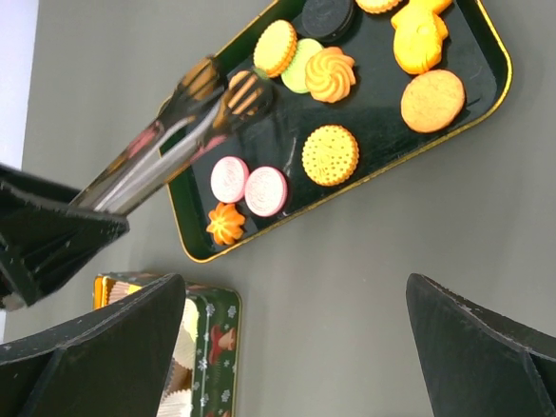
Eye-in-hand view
How far are the fingers' ends from the round orange cookie near x=433, y=97?
Options: 182mm | 88mm
Answer: 182mm
How far are the fingers' ends from the orange patterned cookie near x=226, y=221?
Options: 80mm | 133mm | 364mm | 220mm
Answer: 220mm
How far are the fingers' ends from the orange swirl near x=330, y=76?
Options: 202mm | 90mm | 134mm | 303mm
Answer: 202mm
How far are the fingers' ends from the ridged orange cookie near x=276, y=48?
Options: 374mm | 249mm
Answer: 249mm
